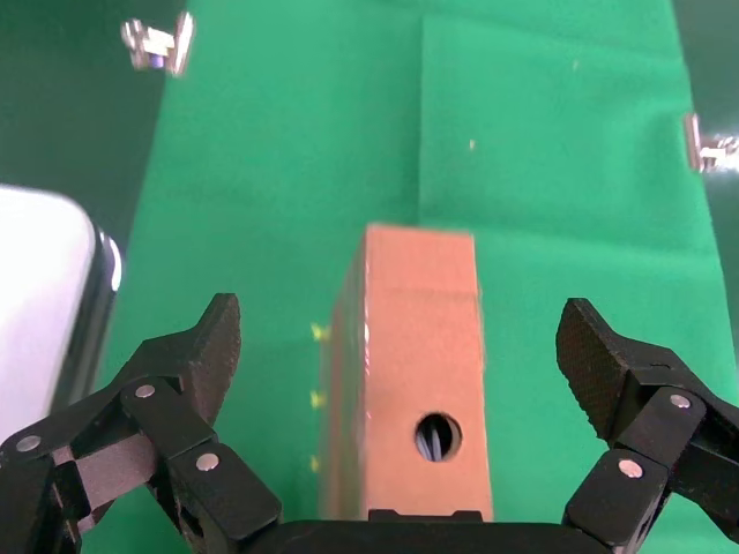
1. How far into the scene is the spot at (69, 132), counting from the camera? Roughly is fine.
The scene depth at the spot at (69, 132) is 49cm.
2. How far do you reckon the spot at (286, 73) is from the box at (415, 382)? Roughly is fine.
The actual distance between the spot at (286, 73) and the box at (415, 382) is close to 42cm.
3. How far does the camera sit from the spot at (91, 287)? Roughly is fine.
From the viewpoint of this photo, the spot at (91, 287) is 44cm away.
